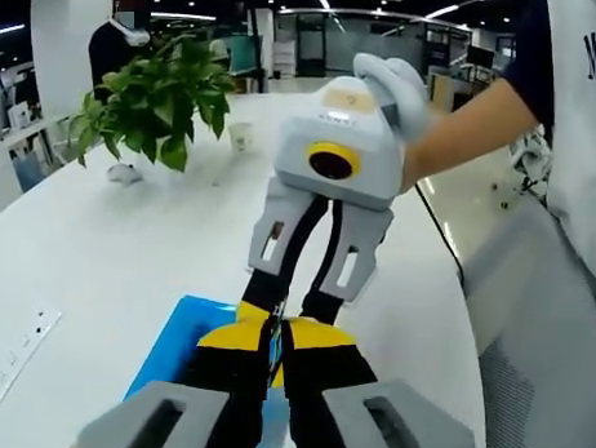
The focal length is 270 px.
Who's farther from the camera here, the spot at 163,111 or the spot at 254,344?
The spot at 163,111.
Check whether the distance from the camera to the spot at 107,26 is below 40 cm.
No.
What is the distance between the camera and the spot at 74,40 (centimeters)?
About 176.5 cm.
